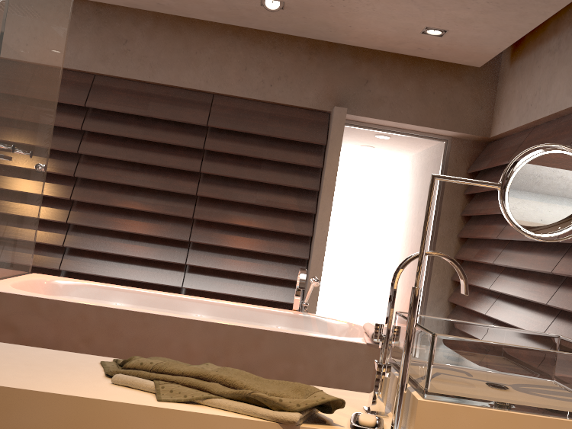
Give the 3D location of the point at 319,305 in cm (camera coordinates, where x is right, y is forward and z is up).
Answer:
(30, 587, -80)

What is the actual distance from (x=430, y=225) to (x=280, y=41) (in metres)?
2.04

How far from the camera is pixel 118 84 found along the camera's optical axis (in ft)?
18.4

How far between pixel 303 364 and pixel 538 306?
1894 mm

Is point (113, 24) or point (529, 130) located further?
point (113, 24)

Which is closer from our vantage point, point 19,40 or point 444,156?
point 19,40

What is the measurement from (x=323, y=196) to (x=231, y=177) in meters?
0.77

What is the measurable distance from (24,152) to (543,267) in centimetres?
304

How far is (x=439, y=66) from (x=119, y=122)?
2688 millimetres

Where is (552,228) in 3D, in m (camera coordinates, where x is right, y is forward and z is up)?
(0.51, 1.28, -0.03)

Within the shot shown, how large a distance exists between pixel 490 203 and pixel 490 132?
719 mm

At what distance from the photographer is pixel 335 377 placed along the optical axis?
310 centimetres

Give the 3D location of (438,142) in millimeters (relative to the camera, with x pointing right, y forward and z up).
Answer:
(1348, 5946, 631)

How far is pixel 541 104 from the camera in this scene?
4678 millimetres

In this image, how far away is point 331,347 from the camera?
10.2 feet

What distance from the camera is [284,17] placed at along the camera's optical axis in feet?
16.2

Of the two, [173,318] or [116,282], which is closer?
[173,318]

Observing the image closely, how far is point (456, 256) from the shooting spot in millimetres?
5839

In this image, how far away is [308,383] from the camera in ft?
10.1

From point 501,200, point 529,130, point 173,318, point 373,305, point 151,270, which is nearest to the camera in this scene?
point 501,200

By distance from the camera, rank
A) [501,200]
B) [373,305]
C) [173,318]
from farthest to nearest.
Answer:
[373,305] → [173,318] → [501,200]

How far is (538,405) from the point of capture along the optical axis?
1.26 meters

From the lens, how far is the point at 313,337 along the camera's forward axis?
310cm
